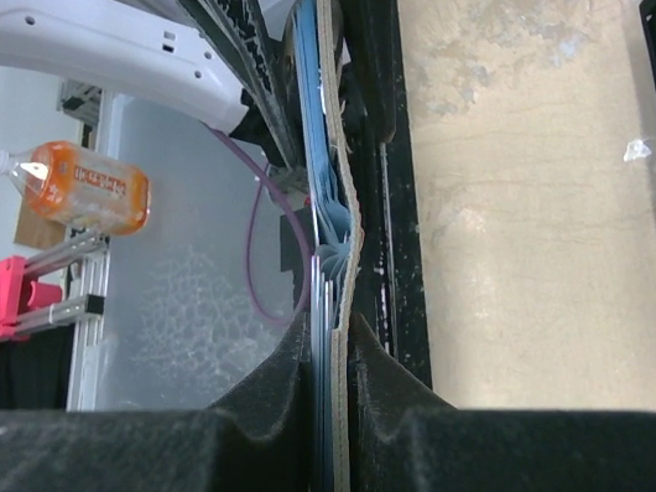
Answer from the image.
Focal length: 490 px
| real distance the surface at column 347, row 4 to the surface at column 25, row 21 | 30.1cm |
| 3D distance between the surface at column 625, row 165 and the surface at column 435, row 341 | 19.9cm |
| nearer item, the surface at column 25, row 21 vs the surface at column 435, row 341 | the surface at column 25, row 21 |
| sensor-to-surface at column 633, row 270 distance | 33.4cm |
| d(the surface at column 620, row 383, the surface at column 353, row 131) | 33.1cm |
